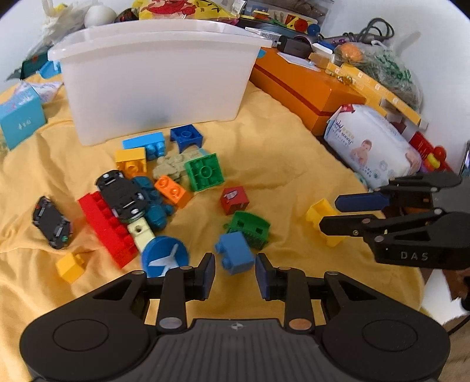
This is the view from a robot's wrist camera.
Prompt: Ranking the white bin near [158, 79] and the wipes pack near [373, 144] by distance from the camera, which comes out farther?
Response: The wipes pack.

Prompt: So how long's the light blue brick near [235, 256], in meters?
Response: 0.033 meters.

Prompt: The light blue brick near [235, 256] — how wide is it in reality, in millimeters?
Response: 23 millimeters.

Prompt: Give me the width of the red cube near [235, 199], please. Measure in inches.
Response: 1.0 inches.

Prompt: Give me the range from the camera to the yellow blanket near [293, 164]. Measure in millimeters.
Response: 271 millimeters.

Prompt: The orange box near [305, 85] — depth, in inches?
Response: 12.8 inches.

